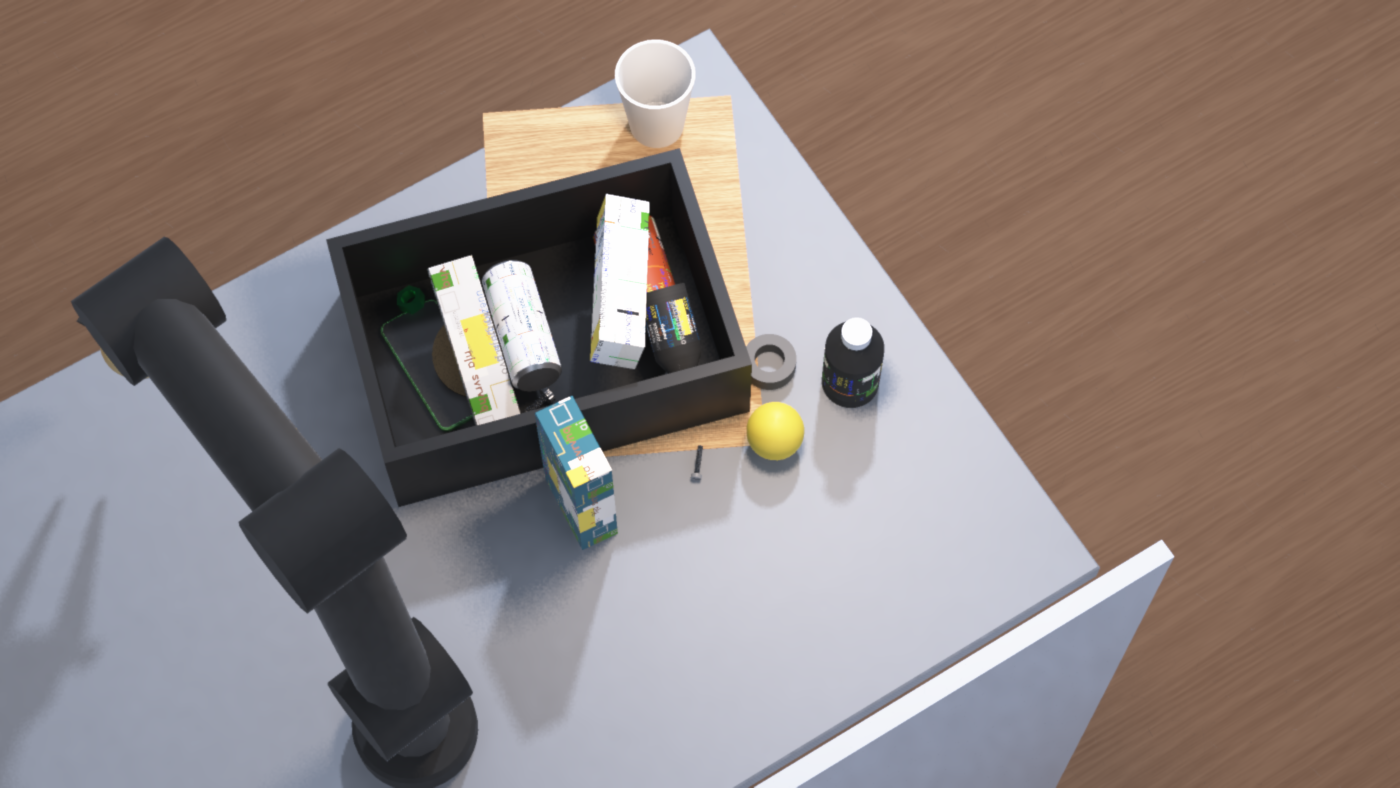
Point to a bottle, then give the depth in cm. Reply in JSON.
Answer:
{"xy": [672, 328], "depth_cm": 247.0}

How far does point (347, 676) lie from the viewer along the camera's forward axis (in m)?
2.24

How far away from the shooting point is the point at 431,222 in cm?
250.2

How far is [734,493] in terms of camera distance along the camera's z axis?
2.51 metres

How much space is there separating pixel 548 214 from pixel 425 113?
4.104 feet

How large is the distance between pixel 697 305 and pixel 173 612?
2.079 ft

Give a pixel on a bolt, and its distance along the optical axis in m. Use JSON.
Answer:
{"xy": [542, 399], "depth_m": 2.534}

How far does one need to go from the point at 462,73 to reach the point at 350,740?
1617mm

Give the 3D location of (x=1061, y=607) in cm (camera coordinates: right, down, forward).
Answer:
(34.1, 20.1, 228.2)

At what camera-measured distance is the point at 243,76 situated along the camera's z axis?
12.401 ft

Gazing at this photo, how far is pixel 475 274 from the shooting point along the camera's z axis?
248.6cm

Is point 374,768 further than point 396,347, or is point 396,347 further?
point 396,347

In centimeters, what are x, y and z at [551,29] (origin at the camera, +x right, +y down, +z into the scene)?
(-23.4, -57.4, 381.3)

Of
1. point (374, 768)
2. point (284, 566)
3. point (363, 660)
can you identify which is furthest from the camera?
point (374, 768)

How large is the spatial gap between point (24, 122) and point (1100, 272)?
1.67m

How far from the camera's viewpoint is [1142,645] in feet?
11.15

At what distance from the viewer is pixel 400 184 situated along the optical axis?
3701 millimetres

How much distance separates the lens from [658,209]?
261.5cm

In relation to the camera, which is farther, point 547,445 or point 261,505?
point 547,445
